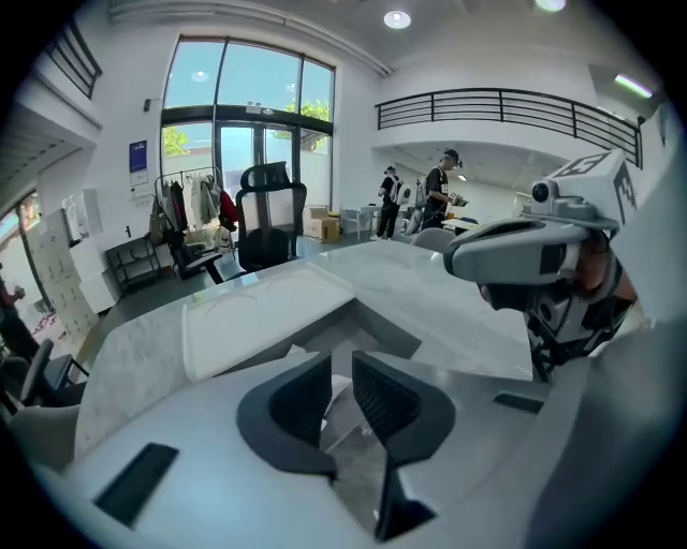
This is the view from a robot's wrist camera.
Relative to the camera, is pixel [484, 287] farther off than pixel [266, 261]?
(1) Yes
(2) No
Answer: (2) No
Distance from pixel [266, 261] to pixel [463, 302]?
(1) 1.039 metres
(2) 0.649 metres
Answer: (1) 1.039 metres
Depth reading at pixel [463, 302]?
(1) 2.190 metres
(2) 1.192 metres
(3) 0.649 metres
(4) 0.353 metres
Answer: (4) 0.353 metres
